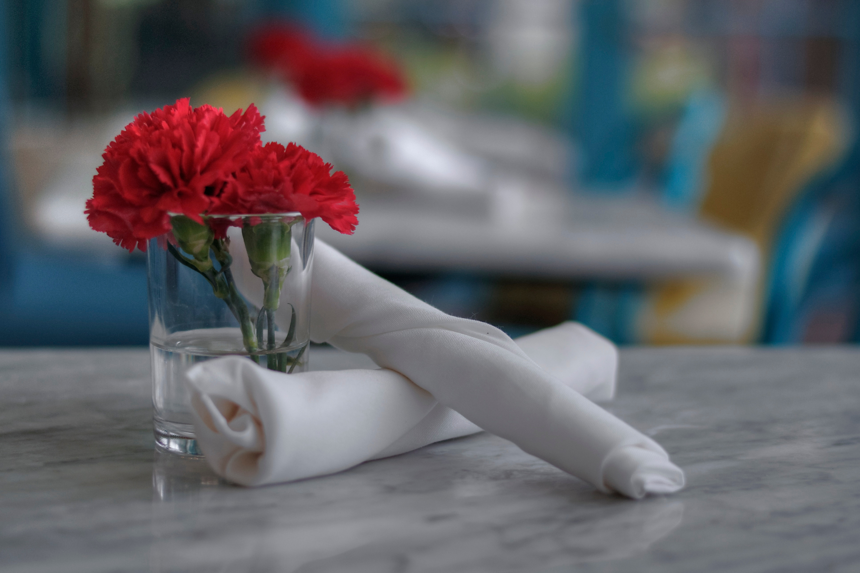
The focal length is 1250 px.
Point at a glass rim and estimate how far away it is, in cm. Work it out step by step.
Pixel: (244, 214)
Edge pixels: (169, 214), (301, 214)
Size in pixels = 301 − 169 = 132 px
Physical size ≈ 5.5 cm
Distance = focal length × physical size / size in pixels = 1250 × 5.5 / 132 = 52.1 cm
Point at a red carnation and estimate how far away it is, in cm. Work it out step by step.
Pixel: (168, 169)
Edge pixels: (90, 224), (255, 109)
Size in pixels = √((255 − 90)² + (224 − 109)²) = 201 px
Physical size ≈ 8.2 cm
Distance = focal length × physical size / size in pixels = 1250 × 8.2 / 201 = 51.0 cm
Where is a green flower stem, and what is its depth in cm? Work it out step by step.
Pixel: (271, 273)
Edge pixels: (267, 220), (272, 368)
Size in pixels = √((272 − 267)² + (368 − 220)²) = 148 px
Physical size ≈ 6.3 cm
Distance = focal length × physical size / size in pixels = 1250 × 6.3 / 148 = 53.2 cm
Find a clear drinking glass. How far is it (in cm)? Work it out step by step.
Pixel: (224, 304)
Edge pixels: (156, 442), (281, 213)
Size in pixels = √((281 − 156)² + (442 − 213)²) = 261 px
Physical size ≈ 11.4 cm
Distance = focal length × physical size / size in pixels = 1250 × 11.4 / 261 = 54.6 cm
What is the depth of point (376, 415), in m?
0.54
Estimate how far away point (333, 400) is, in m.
0.52
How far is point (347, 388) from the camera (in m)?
0.53
